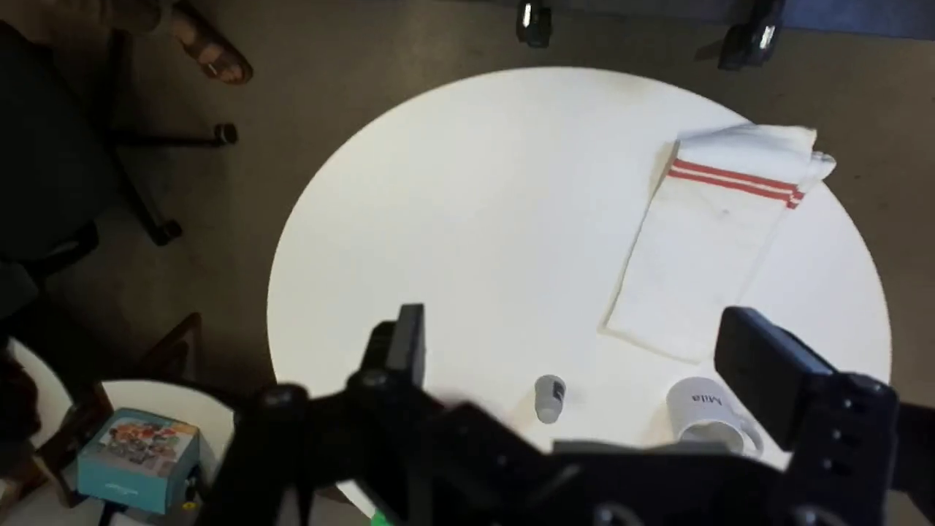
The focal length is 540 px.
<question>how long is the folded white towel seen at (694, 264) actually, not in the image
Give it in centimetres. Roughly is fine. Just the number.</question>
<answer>32</answer>
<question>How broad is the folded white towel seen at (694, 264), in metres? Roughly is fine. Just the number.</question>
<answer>0.15</answer>
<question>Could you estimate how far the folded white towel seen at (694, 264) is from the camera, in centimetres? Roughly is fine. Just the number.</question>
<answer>69</answer>
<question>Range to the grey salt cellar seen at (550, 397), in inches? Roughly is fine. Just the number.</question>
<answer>30</answer>
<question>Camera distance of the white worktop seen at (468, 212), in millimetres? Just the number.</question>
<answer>759</answer>
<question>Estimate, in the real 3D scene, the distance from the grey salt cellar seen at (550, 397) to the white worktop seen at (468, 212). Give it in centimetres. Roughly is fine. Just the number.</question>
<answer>29</answer>
